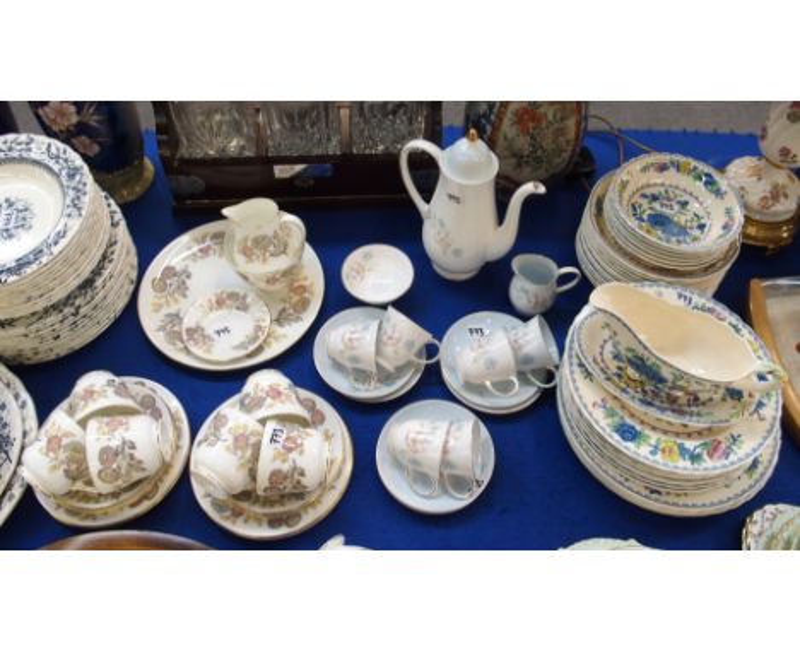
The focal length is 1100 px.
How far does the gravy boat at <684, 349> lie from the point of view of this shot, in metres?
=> About 1.303 m from the camera.
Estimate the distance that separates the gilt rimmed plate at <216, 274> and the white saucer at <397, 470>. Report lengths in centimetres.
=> Straight line: 37.8 cm.
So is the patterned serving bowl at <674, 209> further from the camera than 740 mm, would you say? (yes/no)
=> Yes.
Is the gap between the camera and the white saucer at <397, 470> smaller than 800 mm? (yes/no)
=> No.
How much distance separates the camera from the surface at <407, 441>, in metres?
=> 1.267 m or so.
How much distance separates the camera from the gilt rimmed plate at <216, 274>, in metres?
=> Roughly 1.467 m from the viewpoint.
